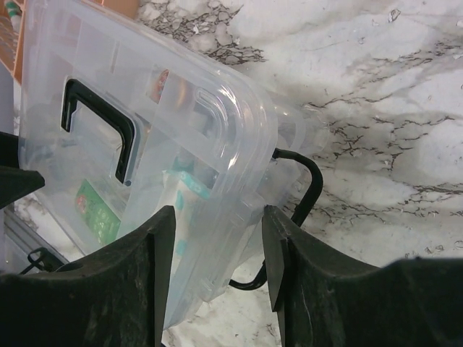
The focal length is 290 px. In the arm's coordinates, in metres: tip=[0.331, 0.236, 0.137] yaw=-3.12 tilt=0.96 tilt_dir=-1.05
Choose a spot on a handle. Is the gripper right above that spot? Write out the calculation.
Handle: pixel (76, 92)
Going straight down, the gripper lands at: (219, 209)
Error right in the picture ≈ -0.108 m
Error up in the picture ≈ 0.070 m
Picture right, in the arm's axes = (cos(yaw), sin(yaw)) = (cos(-3.12), sin(-3.12)) = (-1.000, -0.022)
Picture up, in the arm's axes = (-sin(yaw), cos(yaw)) = (0.022, -1.000)
Move = error right × picture right + error up × picture up = -0.108 × (-1.000, -0.022) + 0.070 × (0.022, -1.000) = (0.110, -0.068) m
New position = tip + move = (0.331, 0.236) + (0.110, -0.068) = (0.441, 0.168) m
Length of the move = √(0.110² + (-0.068)²) = 0.129 m
Lined up (within 0.02 m)? 0.129 ≥ 0.02, so no
